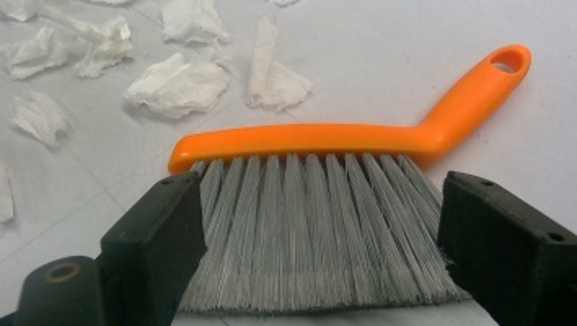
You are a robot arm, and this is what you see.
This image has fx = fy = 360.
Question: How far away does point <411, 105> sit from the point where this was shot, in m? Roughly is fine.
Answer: 0.19 m.

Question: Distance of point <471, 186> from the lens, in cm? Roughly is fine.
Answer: 8 cm.

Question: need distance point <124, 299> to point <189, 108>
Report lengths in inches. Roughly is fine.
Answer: 5 in.

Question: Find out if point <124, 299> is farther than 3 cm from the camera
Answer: Yes.

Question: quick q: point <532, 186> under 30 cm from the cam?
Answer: Yes.

